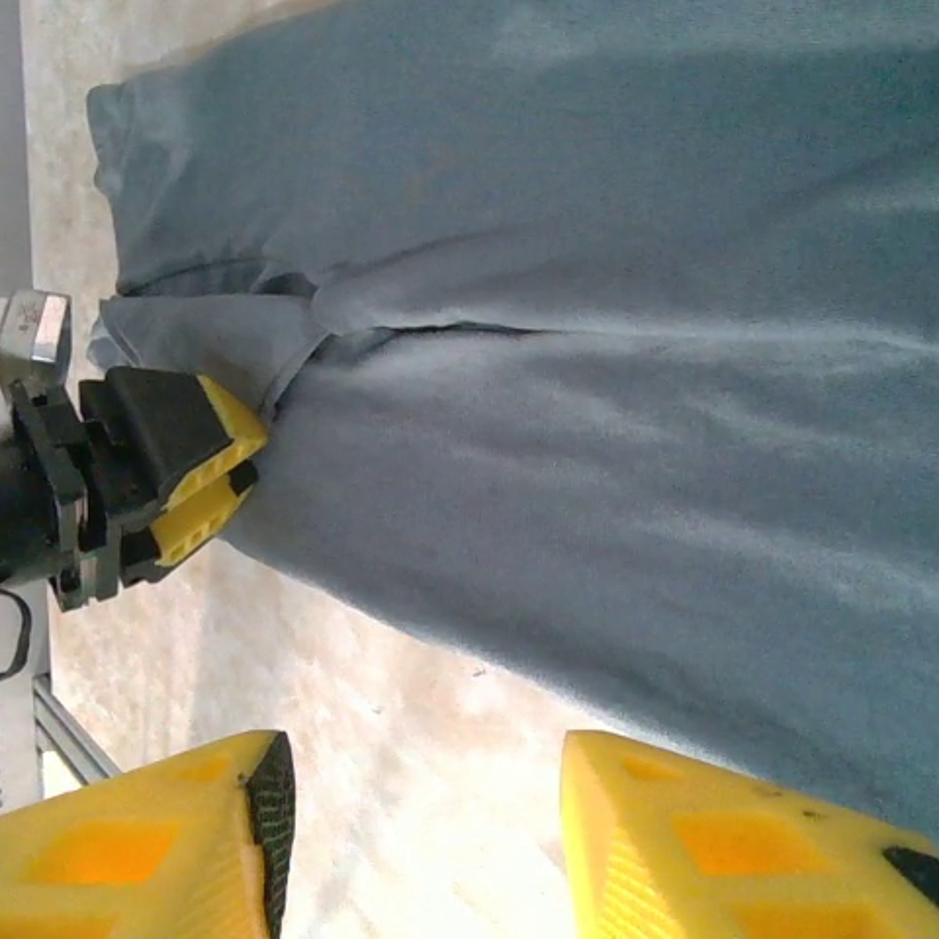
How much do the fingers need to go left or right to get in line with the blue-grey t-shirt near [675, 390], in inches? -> Right 2.8 in
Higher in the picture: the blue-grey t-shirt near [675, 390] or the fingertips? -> The blue-grey t-shirt near [675, 390]
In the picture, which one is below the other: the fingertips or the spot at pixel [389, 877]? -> The spot at pixel [389, 877]
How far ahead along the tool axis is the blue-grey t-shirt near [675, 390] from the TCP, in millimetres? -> 133 mm
